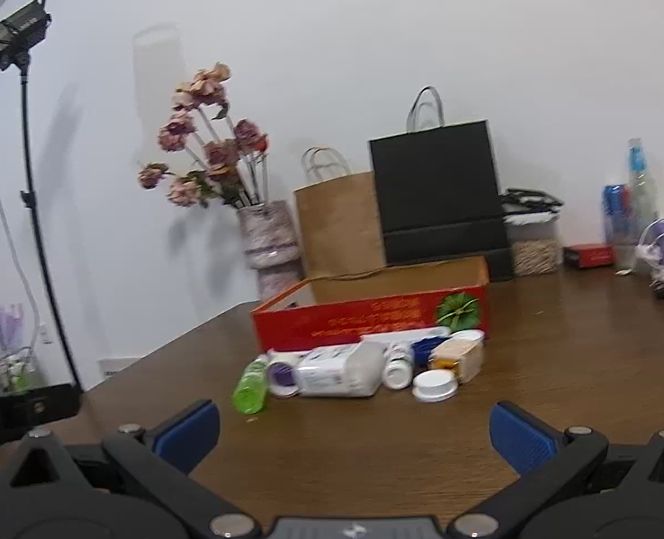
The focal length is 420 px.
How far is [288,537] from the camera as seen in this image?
51 millimetres

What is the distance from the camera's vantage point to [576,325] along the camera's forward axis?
0.47m

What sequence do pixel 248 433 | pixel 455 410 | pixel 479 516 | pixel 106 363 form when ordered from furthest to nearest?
pixel 106 363 > pixel 248 433 > pixel 455 410 > pixel 479 516

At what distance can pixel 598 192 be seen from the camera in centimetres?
78.6

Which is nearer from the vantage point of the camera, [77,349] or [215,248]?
[215,248]

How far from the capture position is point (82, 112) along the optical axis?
123.1 cm

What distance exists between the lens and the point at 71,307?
142.8 centimetres

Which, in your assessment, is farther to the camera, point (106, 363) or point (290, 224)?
point (106, 363)

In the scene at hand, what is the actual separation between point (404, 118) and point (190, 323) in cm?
85.0

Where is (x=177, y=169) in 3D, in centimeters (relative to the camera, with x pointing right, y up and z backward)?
(-44.6, 29.3, -112.4)

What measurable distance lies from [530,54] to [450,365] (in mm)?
775

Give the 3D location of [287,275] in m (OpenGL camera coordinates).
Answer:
(-0.105, -0.015, -0.979)

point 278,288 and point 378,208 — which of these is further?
point 278,288

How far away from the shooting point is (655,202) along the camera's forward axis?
69.8 centimetres

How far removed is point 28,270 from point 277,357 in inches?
66.21

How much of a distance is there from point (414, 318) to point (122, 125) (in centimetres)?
116.0

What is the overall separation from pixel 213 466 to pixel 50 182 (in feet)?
5.03

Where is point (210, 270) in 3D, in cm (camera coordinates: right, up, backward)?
(-34.8, 0.1, -116.1)

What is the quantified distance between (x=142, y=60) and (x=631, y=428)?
1.45 metres

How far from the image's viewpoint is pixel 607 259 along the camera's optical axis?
717 mm

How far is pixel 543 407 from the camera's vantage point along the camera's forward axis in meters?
0.31

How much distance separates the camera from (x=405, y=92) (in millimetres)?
890

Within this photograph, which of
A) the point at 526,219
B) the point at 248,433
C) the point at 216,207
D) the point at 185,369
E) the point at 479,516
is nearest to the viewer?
the point at 479,516
